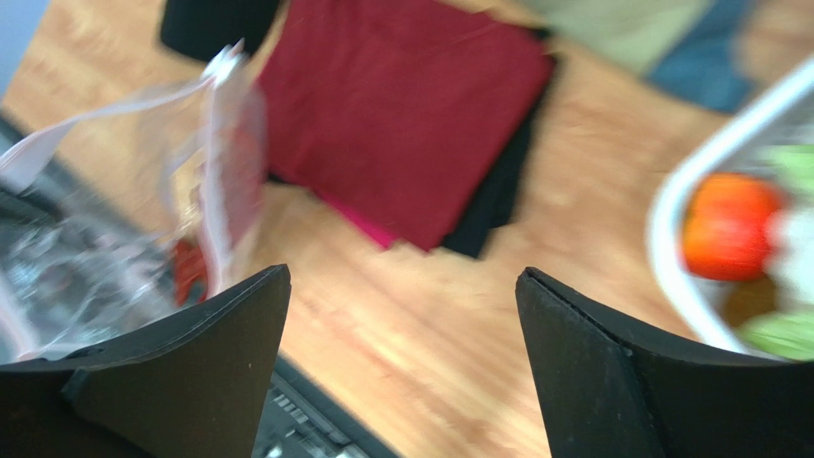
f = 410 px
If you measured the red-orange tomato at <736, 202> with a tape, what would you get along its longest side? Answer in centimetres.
~8 centimetres

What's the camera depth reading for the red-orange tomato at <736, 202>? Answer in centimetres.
~27 centimetres

